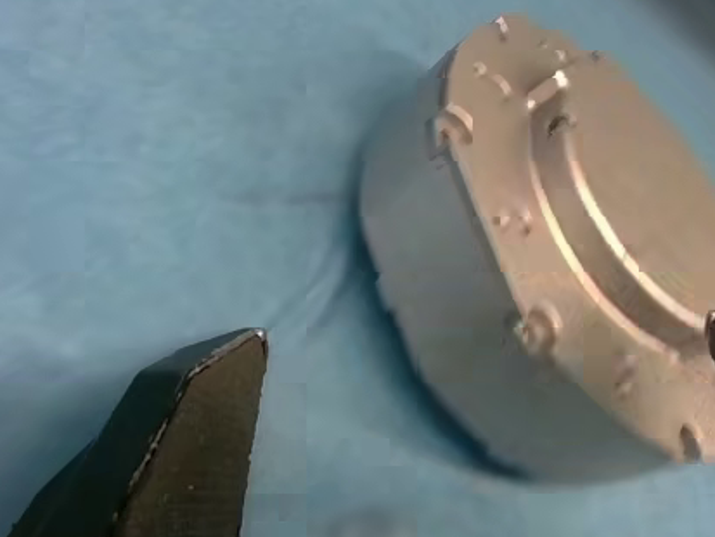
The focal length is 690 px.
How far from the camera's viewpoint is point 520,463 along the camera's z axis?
0.128 m

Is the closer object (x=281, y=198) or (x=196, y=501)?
(x=196, y=501)

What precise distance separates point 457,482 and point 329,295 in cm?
4.4

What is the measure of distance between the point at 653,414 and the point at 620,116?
0.064 meters

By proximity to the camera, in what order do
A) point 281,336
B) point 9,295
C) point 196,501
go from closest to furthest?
point 196,501 → point 9,295 → point 281,336

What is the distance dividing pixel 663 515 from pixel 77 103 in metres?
0.161

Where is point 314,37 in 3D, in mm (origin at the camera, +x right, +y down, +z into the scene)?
(-10, -53, 158)

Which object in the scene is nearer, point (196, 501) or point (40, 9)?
point (196, 501)

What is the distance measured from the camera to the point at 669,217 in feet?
0.425

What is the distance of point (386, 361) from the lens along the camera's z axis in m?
0.132

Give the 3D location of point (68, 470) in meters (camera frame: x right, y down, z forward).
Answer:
(-0.029, 0.020, 0.071)

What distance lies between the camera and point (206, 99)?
0.132 meters

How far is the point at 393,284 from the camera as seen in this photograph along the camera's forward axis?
12.3 cm

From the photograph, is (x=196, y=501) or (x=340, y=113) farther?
(x=340, y=113)

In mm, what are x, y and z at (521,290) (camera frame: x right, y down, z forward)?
(27, 4, 109)

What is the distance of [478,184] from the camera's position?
0.113 meters

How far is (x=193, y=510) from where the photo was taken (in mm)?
77

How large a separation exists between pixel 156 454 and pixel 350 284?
68mm

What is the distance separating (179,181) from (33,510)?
0.066 m

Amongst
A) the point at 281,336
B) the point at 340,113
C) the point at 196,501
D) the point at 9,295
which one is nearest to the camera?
the point at 196,501

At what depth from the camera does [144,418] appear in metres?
0.074

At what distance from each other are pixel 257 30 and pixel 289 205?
42mm

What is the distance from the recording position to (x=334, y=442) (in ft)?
0.391
